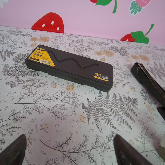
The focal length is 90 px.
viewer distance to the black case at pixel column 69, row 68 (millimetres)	255
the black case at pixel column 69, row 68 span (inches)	9.6
